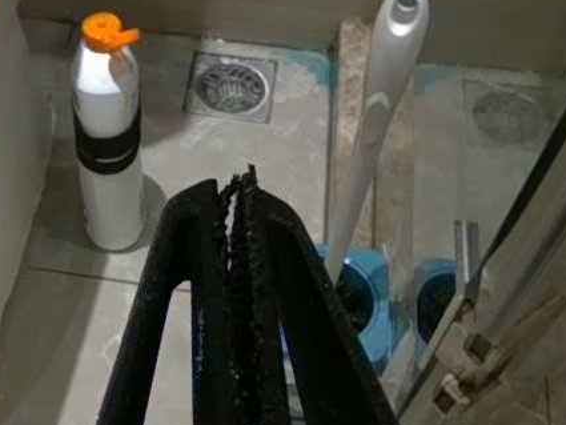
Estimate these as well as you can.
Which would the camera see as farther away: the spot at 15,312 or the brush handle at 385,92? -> spot at 15,312
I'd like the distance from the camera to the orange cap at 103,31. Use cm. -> 67
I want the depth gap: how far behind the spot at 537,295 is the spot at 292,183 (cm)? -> 52
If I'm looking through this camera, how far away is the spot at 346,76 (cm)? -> 99
